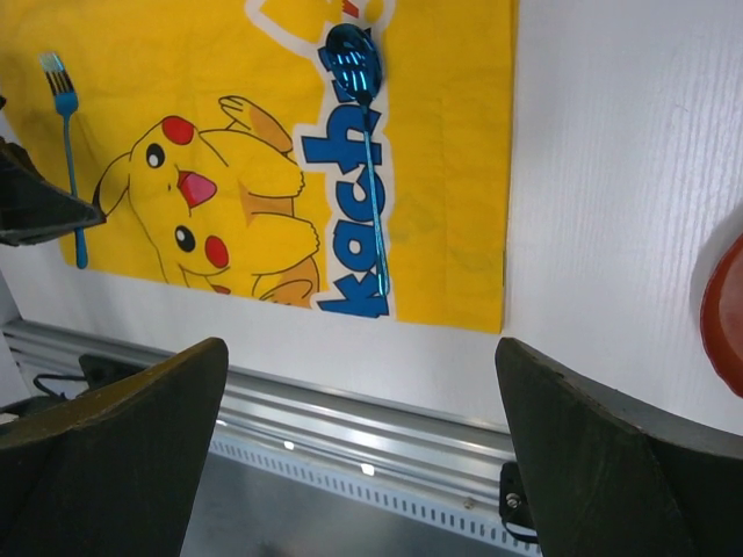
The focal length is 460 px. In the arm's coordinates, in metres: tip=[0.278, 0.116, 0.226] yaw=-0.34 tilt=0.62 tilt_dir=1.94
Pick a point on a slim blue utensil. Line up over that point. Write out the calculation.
Slim blue utensil: at (352, 52)
Going straight down, the gripper lands at: (488, 203)
Error right in the picture ~ -0.093 m
Error up in the picture ~ 0.096 m
Picture right, in the arm's axes = (cos(yaw), sin(yaw)) = (cos(-0.34), sin(-0.34)) = (0.943, -0.333)
Picture up, in the arm's axes = (-sin(yaw), cos(yaw)) = (0.333, 0.943)
Move = error right * picture right + error up * picture up = -0.093 * (0.943, -0.333) + 0.096 * (0.333, 0.943) = (-0.056, 0.121) m
Target = tip + move = (0.278, 0.116) + (-0.056, 0.121) = (0.222, 0.237) m
Distance to move = sqrt((-0.056)**2 + 0.121**2) = 0.133 m
Lined up already (within 0.02 m)? 0.133 >= 0.02, so no
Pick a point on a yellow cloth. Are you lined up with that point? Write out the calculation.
Yellow cloth: at (217, 144)
Going straight down, the gripper lands at: (488, 203)
Error right in the picture ~ -0.241 m
Error up in the picture ~ 0.027 m
Picture right, in the arm's axes = (cos(yaw), sin(yaw)) = (cos(-0.34), sin(-0.34)) = (0.943, -0.333)
Picture up, in the arm's axes = (-sin(yaw), cos(yaw)) = (0.333, 0.943)
Move = error right * picture right + error up * picture up = -0.241 * (0.943, -0.333) + 0.027 * (0.333, 0.943) = (-0.218, 0.106) m
Target = tip + move = (0.278, 0.116) + (-0.218, 0.106) = (0.060, 0.222) m
Distance to move = sqrt((-0.218)**2 + 0.106**2) = 0.242 m
Lined up (within 0.02 m)? 0.242 >= 0.02, so no
